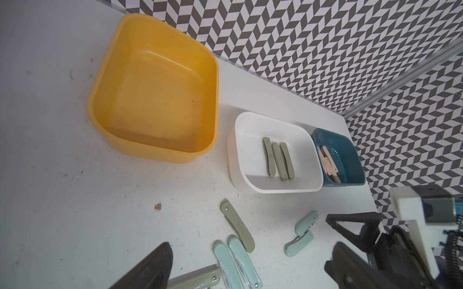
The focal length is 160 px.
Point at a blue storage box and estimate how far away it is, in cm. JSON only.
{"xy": [340, 146], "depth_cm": 60.2}
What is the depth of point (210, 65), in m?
0.354
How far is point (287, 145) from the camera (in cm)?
48.5
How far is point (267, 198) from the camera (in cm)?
38.4
